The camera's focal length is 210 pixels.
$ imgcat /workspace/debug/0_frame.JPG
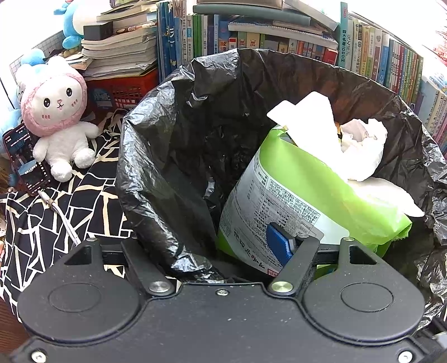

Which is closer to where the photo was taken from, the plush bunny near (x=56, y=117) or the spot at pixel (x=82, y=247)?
The spot at pixel (x=82, y=247).
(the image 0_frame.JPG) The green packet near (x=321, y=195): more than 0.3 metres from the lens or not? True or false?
False.
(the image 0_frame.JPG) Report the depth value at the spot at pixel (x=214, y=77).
0.192 metres.
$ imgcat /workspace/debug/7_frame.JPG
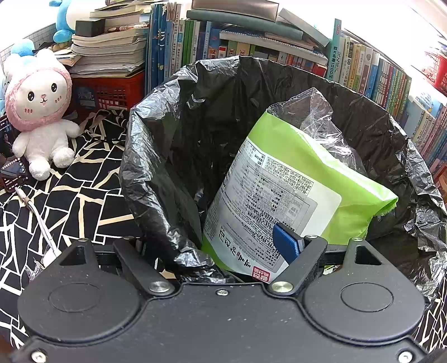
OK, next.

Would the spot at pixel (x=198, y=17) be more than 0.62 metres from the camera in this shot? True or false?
False.
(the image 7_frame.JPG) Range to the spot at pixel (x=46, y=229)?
0.258 metres.
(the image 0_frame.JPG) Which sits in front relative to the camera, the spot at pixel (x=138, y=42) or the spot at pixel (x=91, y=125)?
The spot at pixel (x=138, y=42).
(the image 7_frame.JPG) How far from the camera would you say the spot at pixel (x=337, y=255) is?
0.085 metres.
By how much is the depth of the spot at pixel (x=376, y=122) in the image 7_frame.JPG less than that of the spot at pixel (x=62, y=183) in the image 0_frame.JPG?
0.163 metres.
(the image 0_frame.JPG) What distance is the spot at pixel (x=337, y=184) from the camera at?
0.122 metres.
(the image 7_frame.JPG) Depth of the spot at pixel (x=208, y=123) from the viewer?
0.228 metres.
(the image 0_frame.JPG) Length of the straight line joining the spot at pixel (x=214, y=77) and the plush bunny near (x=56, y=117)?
0.348 metres.
